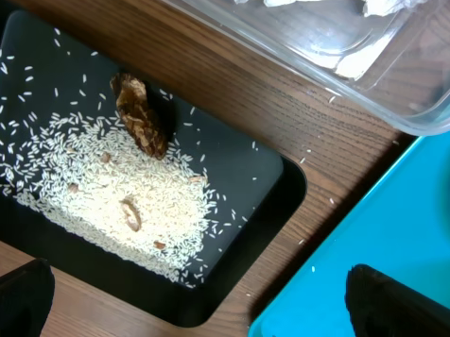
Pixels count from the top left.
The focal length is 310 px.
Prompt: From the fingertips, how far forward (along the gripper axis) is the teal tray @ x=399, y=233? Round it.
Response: ~14 centimeters

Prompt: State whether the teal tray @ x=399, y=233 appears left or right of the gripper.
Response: right

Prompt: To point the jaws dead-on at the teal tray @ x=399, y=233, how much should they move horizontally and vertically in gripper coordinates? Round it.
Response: right 17 centimeters, then down 10 centimeters

